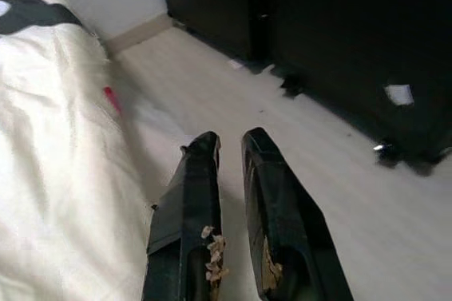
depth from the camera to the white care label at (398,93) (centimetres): 57.9
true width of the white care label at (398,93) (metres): 0.043
